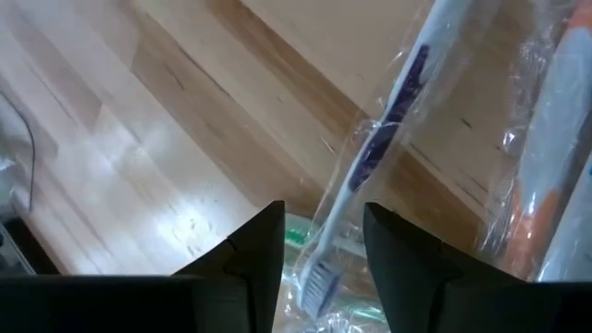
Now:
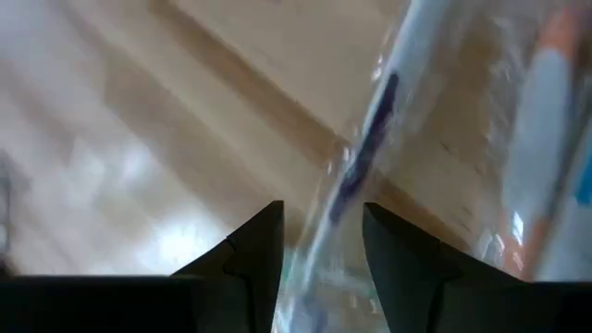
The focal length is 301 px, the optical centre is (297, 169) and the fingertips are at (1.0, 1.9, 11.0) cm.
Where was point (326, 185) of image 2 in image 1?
[347, 156]
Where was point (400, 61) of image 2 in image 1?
[430, 36]
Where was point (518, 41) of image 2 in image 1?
[550, 17]
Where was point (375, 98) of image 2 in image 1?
[401, 72]
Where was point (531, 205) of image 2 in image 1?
[547, 182]
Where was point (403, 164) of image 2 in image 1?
[424, 137]
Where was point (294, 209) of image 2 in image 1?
[313, 178]
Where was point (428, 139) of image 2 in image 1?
[451, 114]
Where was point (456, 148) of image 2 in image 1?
[478, 125]
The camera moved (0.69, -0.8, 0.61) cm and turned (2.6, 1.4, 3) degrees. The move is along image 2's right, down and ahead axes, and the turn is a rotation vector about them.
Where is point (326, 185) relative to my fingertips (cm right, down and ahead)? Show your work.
Same point in image 1: (347, 156)
Lens distortion: small
Corrected for the turn = (347, 156) rotated by (-2.6, -1.4, -3) degrees = (339, 167)
Shift in y = 167 - 185 = -18 px
Pixels from centre = 167 - 169 = -2 px
Depth = (focal length * move down - pixels from centre * move ahead) / shift = (301 * (-0.8) - (-2) * 0.61) / (-18) = (-240.8 - (-1.22)) / (-18) = -239.58 / (-18) = 13.3 cm
Right of the camera = (x - centre x) * depth / focal length = (326 - 297) * 13.3 / 301 = 1.3 cm
Down from the camera = (y - centre y) * depth / focal length = (185 - 169) * 13.3 / 301 = 0.7 cm
From the fingertips = (right, down, depth) - fingertips = (1.3, 0.7, 13.3) - (1.0, 1.9, 11.0) = (0.3, -1.2, 2.3) cm
Would closing now pinch that exact spot? no
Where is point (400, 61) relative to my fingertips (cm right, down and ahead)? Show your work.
Same point in image 1: (430, 36)
Lens distortion: small
Corrected for the turn = (430, 36) rotated by (-2.6, -1.4, -3) degrees = (412, 47)
Shift in y = 47 - 61 = -14 px
Pixels from centre = 47 - 169 = -122 px
Depth = (focal length * move down - pixels from centre * move ahead) / shift = (301 * (-0.8) - (-122) * 0.61) / (-14) = (-240.8 - (-74.42)) / (-14) = -166.38 / (-14) = 11.9 cm
Right of the camera = (x - centre x) * depth / focal length = (400 - 297) * 11.9 / 301 = 4.1 cm
Down from the camera = (y - centre y) * depth / focal length = (61 - 169) * 11.9 / 301 = -4.3 cm
From the fingertips = (right, down, depth) - fingertips = (4.1, -4.3, 11.9) - (1.0, 1.9, 11.0) = (3.1, -6.2, 0.9) cm
Would closing now pinch that exact spot? no
